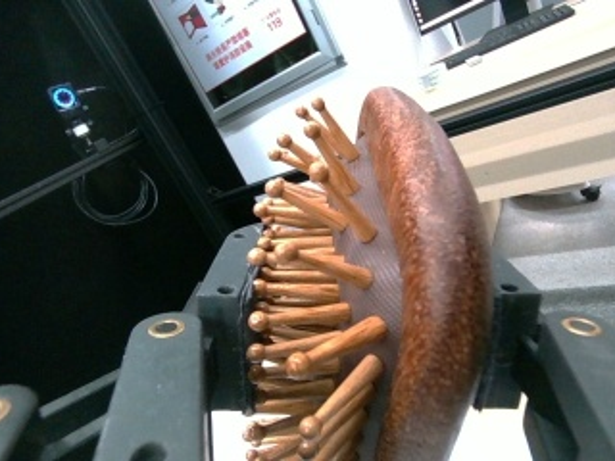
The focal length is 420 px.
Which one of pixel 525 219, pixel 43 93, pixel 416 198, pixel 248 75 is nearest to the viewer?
pixel 416 198

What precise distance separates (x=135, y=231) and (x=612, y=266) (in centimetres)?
158.3

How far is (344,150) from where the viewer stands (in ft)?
0.306

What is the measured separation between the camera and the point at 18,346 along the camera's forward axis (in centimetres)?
116.9

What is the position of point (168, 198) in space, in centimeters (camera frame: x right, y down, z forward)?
(-50.9, -11.6, 153.5)

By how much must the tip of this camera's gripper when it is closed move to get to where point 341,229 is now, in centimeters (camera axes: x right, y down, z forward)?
(-0.3, -0.7, -2.0)

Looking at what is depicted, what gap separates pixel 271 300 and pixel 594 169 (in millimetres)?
1379

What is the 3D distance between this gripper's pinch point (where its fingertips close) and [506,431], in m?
0.352

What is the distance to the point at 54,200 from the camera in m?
1.282

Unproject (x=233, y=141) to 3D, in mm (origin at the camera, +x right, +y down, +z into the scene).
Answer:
(-294, -356, 1667)

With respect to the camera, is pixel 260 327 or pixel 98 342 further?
pixel 98 342

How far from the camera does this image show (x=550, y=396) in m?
0.069

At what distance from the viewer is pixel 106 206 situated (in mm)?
1395

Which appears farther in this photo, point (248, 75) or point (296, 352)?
point (248, 75)

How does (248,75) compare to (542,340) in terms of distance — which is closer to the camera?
(542,340)

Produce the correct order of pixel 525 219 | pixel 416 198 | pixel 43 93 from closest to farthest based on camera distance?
pixel 416 198
pixel 43 93
pixel 525 219

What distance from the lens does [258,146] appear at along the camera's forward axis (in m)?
1.626

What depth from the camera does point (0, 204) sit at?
111.6cm

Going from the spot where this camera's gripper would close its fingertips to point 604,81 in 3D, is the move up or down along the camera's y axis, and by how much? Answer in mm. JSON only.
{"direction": "up", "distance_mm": 289}

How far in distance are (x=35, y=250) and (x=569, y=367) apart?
1.433m

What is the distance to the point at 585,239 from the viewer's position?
1.476 metres

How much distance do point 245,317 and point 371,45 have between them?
51.20 inches

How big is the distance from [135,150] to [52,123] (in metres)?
0.253

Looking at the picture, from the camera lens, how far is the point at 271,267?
0.092 m

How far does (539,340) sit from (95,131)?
149.7 cm

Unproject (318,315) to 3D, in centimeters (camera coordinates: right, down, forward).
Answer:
(0.2, 1.8, 8.6)

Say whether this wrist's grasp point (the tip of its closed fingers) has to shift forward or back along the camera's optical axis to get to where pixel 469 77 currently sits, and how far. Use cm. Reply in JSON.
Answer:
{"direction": "forward", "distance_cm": 104.4}
